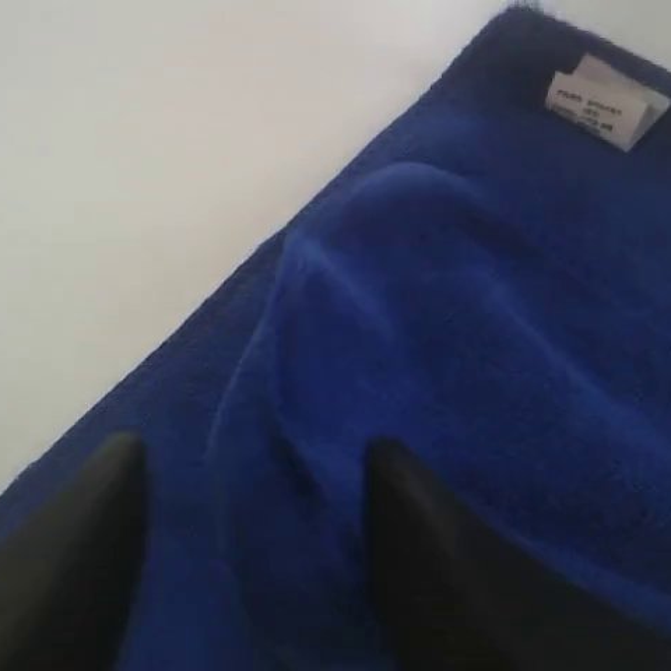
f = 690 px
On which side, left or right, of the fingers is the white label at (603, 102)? right
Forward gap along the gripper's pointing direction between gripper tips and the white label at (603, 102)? approximately 9.3 centimetres
